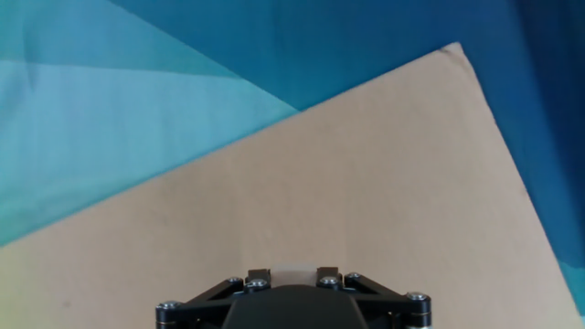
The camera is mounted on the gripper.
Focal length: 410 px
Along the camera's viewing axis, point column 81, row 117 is 13.8in out.
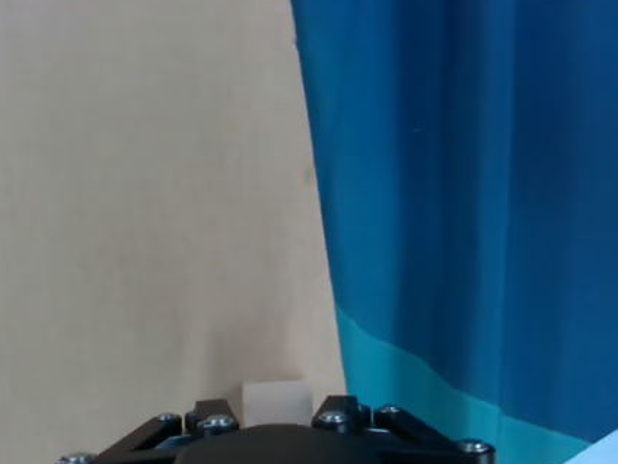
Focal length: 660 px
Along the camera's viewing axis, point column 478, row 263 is 12.0in out.
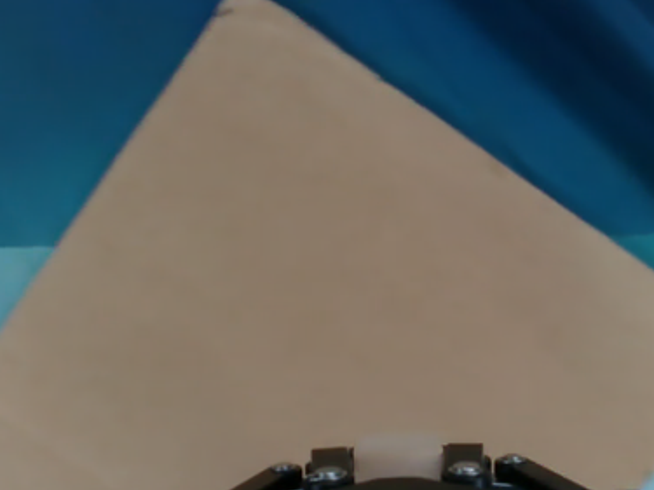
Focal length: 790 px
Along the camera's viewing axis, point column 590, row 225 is 14.5in out.
